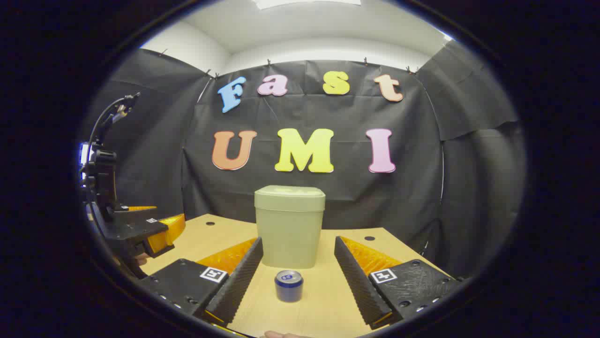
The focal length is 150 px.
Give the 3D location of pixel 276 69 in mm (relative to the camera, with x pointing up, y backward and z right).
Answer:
(984, -939, -211)

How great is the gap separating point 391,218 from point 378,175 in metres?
0.329

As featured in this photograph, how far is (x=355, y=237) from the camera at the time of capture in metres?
0.671

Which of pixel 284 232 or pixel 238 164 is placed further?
pixel 238 164

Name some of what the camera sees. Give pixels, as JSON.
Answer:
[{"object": "pale wall", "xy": [323, 49]}, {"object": "bright ceiling light", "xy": [306, 3]}]

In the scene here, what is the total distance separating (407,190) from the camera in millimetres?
750

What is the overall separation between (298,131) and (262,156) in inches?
11.45

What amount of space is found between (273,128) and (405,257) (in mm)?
1069

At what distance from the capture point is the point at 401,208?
760mm

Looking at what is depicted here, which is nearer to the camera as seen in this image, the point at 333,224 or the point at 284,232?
the point at 284,232

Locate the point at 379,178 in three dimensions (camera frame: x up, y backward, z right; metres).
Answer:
(-0.028, -0.793, 0.454)

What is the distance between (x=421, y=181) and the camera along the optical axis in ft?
2.368

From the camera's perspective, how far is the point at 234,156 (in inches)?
35.55

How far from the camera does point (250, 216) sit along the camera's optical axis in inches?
34.20

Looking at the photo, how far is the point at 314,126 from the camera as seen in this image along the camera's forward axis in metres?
0.898

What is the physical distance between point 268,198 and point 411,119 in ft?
3.321

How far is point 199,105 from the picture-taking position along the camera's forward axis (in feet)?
2.963

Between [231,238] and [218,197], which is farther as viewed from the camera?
[218,197]
